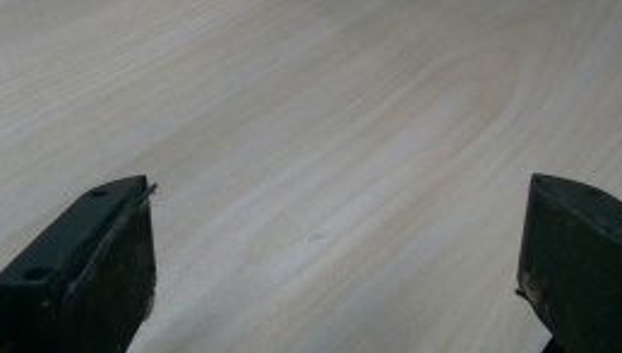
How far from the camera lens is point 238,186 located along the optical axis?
14.4 centimetres

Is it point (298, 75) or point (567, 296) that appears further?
point (298, 75)

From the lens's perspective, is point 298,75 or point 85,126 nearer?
point 85,126

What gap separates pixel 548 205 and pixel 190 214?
8.7 centimetres

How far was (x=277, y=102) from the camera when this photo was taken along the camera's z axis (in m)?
0.164

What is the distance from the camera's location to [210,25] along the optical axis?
17.9 cm

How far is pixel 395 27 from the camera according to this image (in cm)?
19.3

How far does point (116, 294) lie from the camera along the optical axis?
0.263ft

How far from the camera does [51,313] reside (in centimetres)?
6.3

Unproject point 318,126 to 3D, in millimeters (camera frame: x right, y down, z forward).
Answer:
(2, -16, 161)

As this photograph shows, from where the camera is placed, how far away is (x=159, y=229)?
0.133m

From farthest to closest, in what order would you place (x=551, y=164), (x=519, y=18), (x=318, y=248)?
1. (x=519, y=18)
2. (x=551, y=164)
3. (x=318, y=248)

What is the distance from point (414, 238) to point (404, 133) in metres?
0.037

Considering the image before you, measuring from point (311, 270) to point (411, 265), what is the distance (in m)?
0.027

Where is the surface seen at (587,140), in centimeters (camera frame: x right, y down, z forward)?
(9.1, -1.2, 17.4)

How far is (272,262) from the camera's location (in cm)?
13.3

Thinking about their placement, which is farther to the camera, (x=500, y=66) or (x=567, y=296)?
(x=500, y=66)

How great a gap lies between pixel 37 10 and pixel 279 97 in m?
0.088

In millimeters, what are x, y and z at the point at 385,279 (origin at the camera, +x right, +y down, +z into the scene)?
(19, 26, 135)

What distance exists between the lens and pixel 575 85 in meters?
0.189

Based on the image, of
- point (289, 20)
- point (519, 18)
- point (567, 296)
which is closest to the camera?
point (567, 296)

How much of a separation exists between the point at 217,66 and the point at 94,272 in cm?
10.8

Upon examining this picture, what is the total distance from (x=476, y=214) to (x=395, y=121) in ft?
0.127
